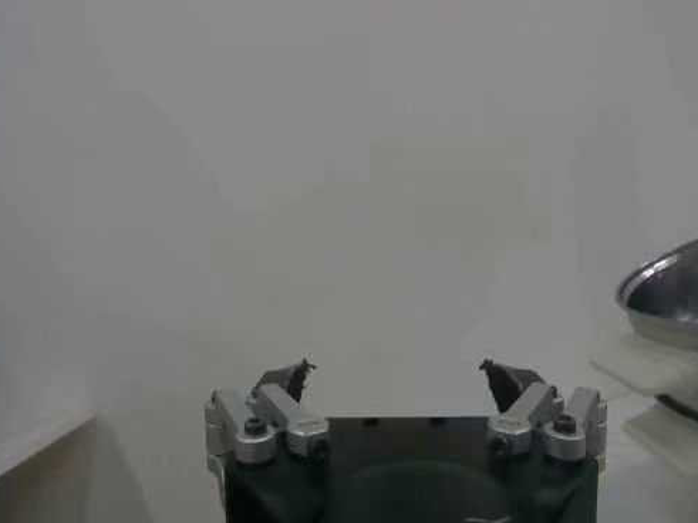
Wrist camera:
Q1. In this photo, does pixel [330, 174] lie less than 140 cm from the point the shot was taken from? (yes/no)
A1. Yes.

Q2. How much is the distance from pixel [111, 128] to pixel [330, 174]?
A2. 30.0 cm.

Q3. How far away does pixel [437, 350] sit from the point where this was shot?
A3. 64.8 cm.

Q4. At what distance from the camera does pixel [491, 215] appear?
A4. 61.5 cm.

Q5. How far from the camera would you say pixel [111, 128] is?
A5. 63.9 cm.

